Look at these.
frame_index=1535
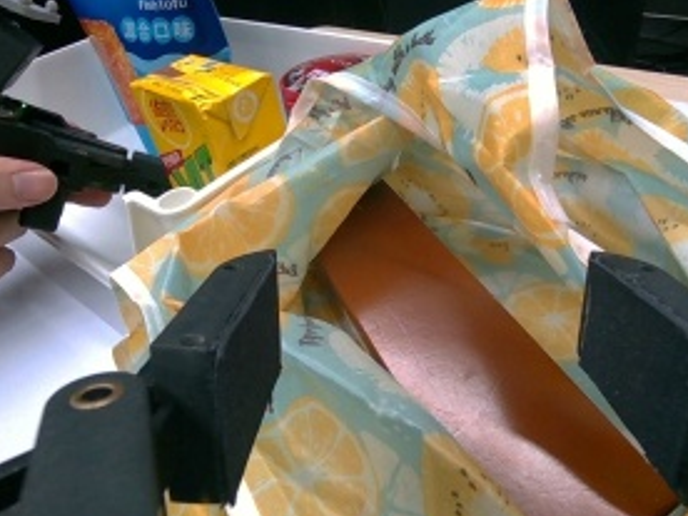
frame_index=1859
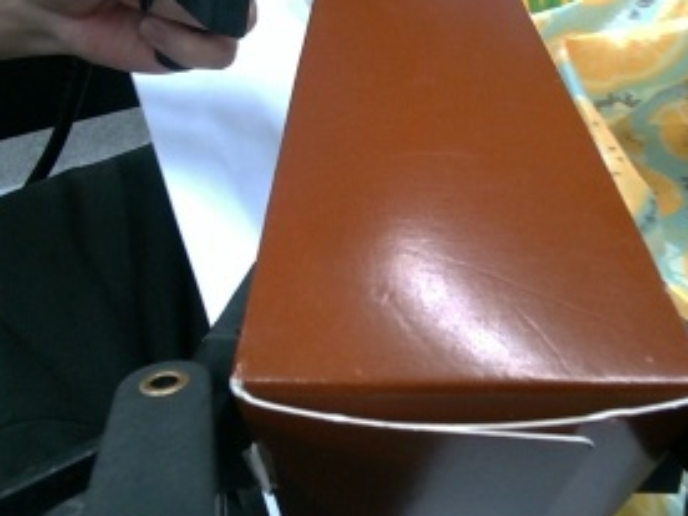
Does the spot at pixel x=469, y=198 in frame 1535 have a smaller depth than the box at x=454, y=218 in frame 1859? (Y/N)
N

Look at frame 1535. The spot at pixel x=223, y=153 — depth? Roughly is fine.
about 27 cm

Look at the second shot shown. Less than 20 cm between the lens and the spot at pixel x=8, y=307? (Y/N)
N

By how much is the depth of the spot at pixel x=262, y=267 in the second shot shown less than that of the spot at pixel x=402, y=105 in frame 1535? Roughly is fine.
13 cm

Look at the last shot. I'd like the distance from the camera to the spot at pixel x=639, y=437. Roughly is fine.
about 6 cm

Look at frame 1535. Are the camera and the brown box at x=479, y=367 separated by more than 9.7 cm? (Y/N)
Y

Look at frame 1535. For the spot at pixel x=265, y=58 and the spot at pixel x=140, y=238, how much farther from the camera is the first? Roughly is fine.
about 17 cm

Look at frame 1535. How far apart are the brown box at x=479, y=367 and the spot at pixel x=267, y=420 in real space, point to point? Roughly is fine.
about 7 cm

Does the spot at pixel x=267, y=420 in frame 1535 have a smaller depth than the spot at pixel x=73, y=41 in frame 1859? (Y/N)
Y

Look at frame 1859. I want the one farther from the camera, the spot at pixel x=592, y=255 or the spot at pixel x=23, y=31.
the spot at pixel x=23, y=31

